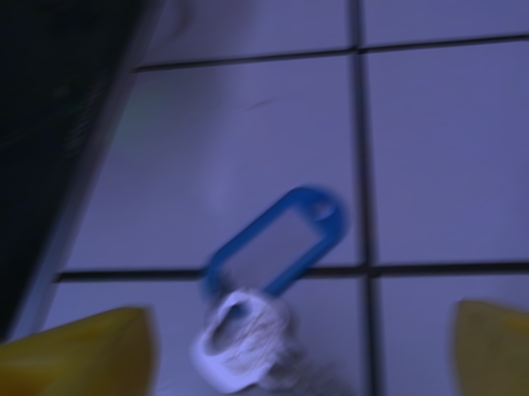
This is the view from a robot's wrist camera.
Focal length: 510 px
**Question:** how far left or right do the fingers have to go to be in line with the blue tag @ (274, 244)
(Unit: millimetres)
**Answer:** From here, 7 millimetres to the left.

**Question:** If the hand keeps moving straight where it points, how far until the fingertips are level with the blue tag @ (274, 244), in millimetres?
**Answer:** Estimated 58 millimetres.

